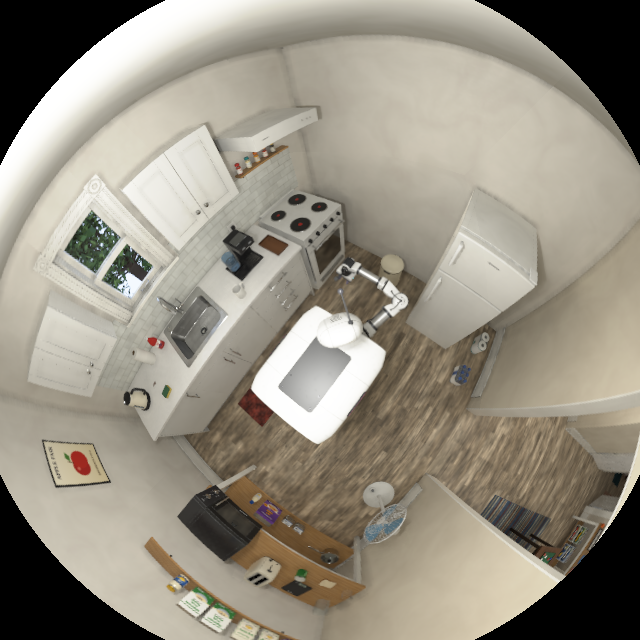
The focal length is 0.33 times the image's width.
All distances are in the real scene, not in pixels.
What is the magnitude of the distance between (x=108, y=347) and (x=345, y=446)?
222.4 centimetres

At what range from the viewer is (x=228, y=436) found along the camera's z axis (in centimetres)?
203.9

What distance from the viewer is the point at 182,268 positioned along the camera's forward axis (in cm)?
147.0

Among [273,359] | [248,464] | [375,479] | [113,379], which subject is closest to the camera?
[273,359]

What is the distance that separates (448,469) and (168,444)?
10.189 ft

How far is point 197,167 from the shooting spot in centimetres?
91.9

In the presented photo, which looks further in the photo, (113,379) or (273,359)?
(113,379)

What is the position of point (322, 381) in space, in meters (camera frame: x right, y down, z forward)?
(0.010, 0.252, 0.853)

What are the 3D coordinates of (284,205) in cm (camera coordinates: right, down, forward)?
(-35.0, -112.9, 188.7)

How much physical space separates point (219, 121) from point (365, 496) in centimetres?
346.1

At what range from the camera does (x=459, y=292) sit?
1255 mm

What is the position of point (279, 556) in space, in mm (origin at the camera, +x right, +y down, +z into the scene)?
(-296, 1728, 849)

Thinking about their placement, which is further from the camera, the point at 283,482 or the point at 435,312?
the point at 283,482

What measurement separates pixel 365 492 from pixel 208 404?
5.951 ft

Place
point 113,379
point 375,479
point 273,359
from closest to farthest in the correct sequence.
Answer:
point 273,359
point 113,379
point 375,479

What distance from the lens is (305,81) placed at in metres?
0.944

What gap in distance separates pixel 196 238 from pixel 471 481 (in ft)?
11.873

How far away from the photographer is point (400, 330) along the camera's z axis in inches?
87.41

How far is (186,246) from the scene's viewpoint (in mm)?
1392

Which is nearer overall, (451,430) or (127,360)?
(127,360)

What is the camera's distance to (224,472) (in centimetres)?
187.9

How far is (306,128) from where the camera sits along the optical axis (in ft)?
4.731

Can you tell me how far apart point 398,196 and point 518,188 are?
106.0cm
